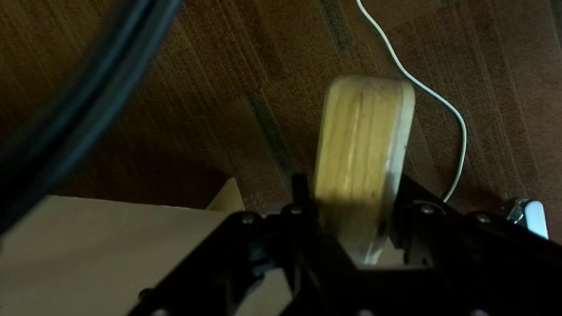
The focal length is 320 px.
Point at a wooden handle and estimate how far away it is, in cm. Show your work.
Pixel: (369, 102)
Edge pixels: (316, 162), (400, 176)
Size in pixels = sqrt((400 - 316)^2 + (176 - 162)^2) = 85 px
True size: about 3.5 cm
Depth = focal length * true size / size in pixels = 320 * 3.5 / 85 = 13.2 cm
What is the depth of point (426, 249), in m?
0.102
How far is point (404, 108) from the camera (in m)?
0.127
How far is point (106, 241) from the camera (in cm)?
32.5
